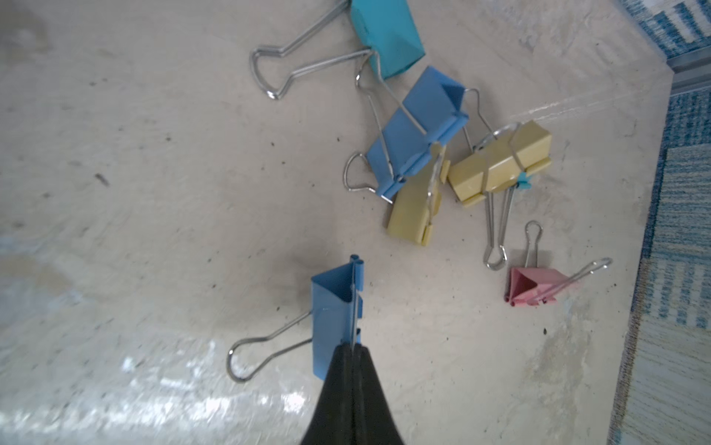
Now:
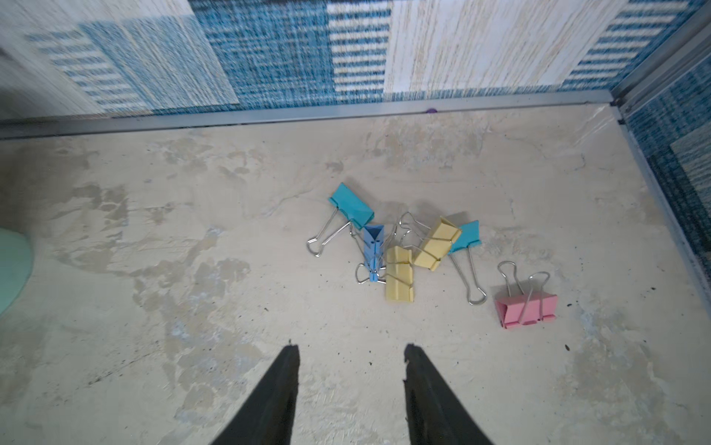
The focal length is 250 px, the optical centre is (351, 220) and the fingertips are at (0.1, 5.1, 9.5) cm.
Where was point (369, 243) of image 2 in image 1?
[440, 116]
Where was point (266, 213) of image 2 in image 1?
out of view
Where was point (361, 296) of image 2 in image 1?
[345, 215]
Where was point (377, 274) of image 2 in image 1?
[400, 185]
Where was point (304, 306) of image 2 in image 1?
[219, 200]
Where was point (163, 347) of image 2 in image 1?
out of view
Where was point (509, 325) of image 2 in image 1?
[517, 302]
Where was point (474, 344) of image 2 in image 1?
[471, 317]
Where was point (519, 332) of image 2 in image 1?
[516, 310]
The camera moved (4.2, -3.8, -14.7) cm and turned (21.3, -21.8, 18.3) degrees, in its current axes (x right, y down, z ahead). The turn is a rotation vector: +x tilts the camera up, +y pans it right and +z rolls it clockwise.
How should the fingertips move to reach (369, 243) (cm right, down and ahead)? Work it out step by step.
In image 1: (440, 116)
Lens distortion: small
Corrected for the turn = (440, 116) rotated by (-21.3, 21.8, -18.3) degrees = (521, 164)
Parallax in x = 521 − 369 = 152 px
Pixels from centre = 521 − 351 = 170 px
Depth = (focal length × move right − pixels from centre × move ahead) ÷ parallax = (250 × 4.2 − 170 × (-14.7)) ÷ 152 = (1050 − (-2499)) ÷ 152 = 3549 ÷ 152 = 23.3 cm
Right of the camera ≈ 1.7 cm
Down from the camera ≈ 2.0 cm
From the fingertips = (right, down, depth) − fingertips = (1.7, 2.0, 23.3) − (0.1, 5.1, 9.5) = (1.6, -3.1, 13.8) cm
Between the fingers? no
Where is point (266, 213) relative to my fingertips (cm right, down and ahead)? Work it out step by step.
In image 1: out of view, so can't triangulate
Estimated depth ≈ 30.1 cm
Right of the camera = (x − centre x) × depth ÷ focal length = (266 − 351) × 30.1 ÷ 250 = -10.2 cm
Down from the camera = (y − centre y) × depth ÷ focal length = (213 − 220) × 30.1 ÷ 250 = -0.8 cm
From the fingertips = (right, down, depth) − fingertips = (-10.2, -0.8, 30.1) − (0.1, 5.1, 9.5) = (-10.3, -5.9, 20.6) cm
Between the fingers? no
